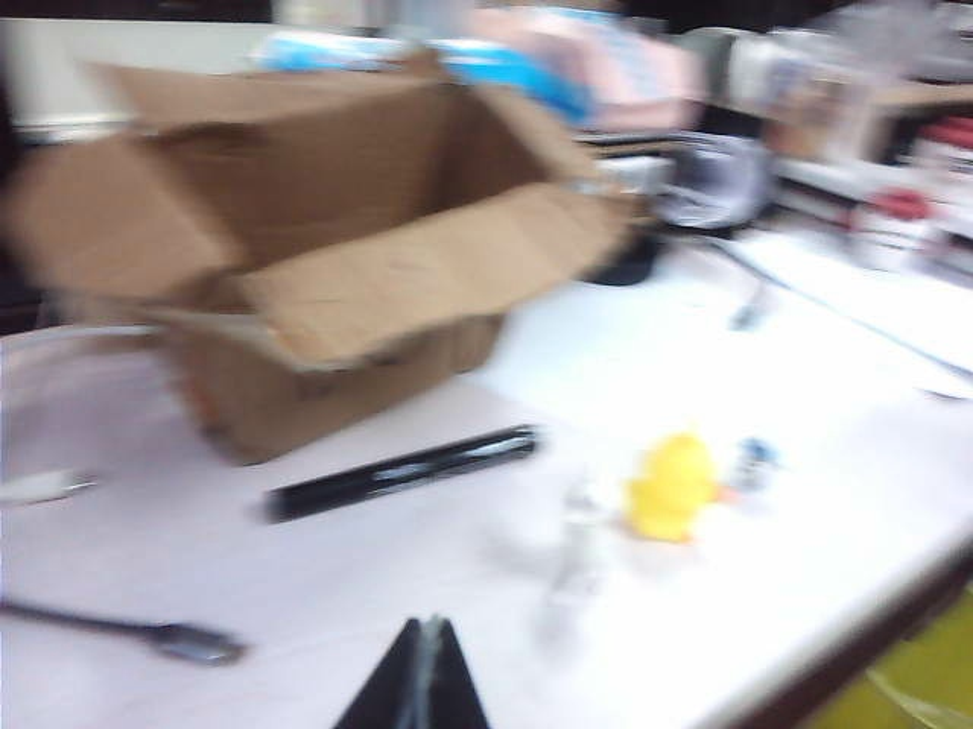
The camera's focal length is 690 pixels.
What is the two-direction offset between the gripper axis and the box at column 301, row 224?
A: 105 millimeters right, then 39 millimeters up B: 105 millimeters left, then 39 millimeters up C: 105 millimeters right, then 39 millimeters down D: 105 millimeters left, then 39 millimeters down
D
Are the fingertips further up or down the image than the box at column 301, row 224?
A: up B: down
B
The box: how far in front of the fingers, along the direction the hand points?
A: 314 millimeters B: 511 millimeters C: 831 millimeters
A
